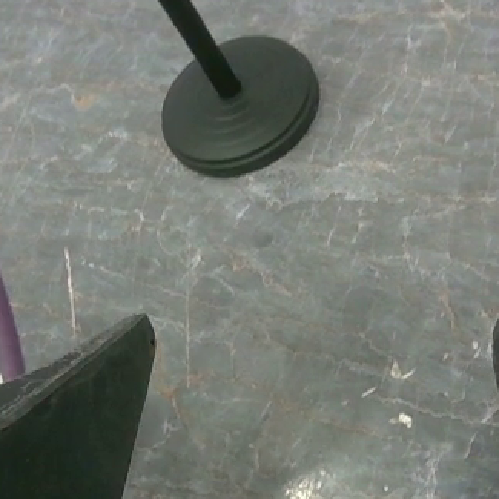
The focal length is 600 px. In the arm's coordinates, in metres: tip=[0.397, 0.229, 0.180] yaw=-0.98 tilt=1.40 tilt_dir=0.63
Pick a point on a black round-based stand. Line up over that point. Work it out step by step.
Black round-based stand: pixel (232, 135)
Going straight down, the gripper lands at: (409, 458)
Gap right in the picture ≈ -0.096 m
Gap up in the picture ≈ 0.202 m
Picture right, in the arm's axes = (cos(yaw), sin(yaw)) = (cos(-0.98), sin(-0.98)) = (0.557, -0.830)
Picture up, in the arm's axes = (-sin(yaw), cos(yaw)) = (0.830, 0.557)
Move = gap right × picture right + gap up × picture up = -0.096 × (0.557, -0.830) + 0.202 × (0.830, 0.557) = (0.114, 0.192) m
New position = tip + move = (0.397, 0.229) + (0.114, 0.192) = (0.511, 0.421) m
Length of the move = √(0.114² + 0.192²) = 0.223 m
Lined up already (within 0.02 m)? 0.223 ≥ 0.02, so no
